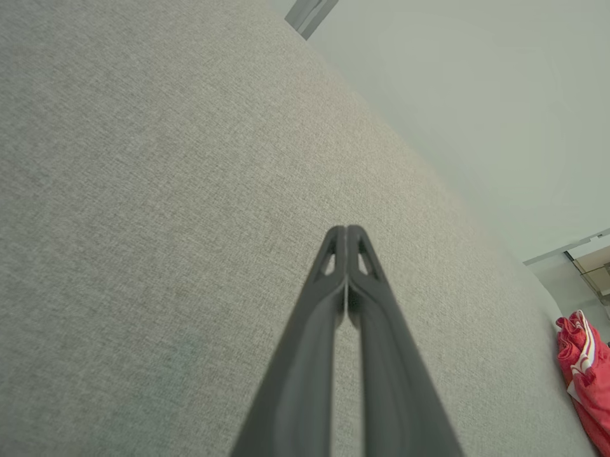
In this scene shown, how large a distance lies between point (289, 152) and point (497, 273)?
0.344 m

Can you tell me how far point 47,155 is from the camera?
15.1 centimetres

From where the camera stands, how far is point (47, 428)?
126 mm

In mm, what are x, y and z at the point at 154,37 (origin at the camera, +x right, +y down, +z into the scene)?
(-103, -132, 217)

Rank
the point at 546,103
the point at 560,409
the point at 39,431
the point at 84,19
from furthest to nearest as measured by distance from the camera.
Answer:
the point at 546,103 > the point at 560,409 > the point at 84,19 > the point at 39,431

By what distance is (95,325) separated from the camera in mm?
141

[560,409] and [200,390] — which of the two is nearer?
[200,390]

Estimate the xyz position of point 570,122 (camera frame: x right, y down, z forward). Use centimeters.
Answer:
(59.0, -23.7, 61.3)

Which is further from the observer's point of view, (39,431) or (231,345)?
(231,345)

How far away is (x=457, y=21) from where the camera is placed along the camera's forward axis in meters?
0.545

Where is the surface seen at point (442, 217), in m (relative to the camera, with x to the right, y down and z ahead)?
(0.171, -0.014, 0.370)

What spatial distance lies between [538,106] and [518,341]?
1.776ft

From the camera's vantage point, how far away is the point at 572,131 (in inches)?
24.58

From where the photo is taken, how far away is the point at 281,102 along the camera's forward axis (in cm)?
26.8

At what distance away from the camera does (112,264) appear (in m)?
0.151

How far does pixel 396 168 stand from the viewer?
1.163 ft

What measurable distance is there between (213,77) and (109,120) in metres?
0.089

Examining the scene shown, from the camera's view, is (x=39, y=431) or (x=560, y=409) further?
(x=560, y=409)

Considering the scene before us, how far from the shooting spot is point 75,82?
6.73 inches

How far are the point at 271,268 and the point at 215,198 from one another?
5.3 cm

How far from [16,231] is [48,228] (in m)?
0.011

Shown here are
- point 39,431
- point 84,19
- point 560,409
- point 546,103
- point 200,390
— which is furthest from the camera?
point 546,103

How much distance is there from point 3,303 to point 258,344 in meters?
0.110
